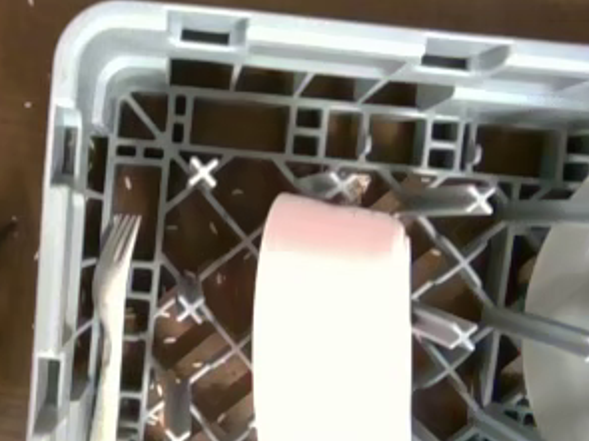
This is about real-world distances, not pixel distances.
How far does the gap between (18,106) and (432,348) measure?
0.802 feet

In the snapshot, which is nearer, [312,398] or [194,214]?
[312,398]

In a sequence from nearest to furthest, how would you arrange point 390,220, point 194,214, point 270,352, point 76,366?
point 270,352
point 390,220
point 76,366
point 194,214

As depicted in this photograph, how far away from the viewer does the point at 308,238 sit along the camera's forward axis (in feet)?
0.761

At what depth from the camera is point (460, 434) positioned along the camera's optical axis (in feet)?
1.144

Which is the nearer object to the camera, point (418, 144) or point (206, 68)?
point (206, 68)

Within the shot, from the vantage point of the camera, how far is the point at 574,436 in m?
0.332

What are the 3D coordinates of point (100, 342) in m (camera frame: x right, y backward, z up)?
(-0.097, -0.314, -0.062)

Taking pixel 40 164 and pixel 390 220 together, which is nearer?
pixel 390 220

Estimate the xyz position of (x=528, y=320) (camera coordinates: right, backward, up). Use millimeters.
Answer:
(104, -321, -46)

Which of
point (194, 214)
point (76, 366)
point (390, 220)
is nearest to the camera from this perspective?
point (390, 220)

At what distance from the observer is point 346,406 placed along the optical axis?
0.224 metres

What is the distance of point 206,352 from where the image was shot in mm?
336

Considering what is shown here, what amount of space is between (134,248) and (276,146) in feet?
0.294

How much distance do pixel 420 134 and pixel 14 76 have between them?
21.0 cm

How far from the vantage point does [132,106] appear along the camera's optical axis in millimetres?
319

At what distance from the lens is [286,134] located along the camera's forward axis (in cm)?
33.5

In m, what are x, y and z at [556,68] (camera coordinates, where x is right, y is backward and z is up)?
(0.093, -0.265, 0.055)

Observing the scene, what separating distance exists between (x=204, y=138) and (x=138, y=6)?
0.104 metres

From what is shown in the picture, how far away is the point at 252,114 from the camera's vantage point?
337mm

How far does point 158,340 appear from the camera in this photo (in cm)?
33.1

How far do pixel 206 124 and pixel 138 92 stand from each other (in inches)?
1.50
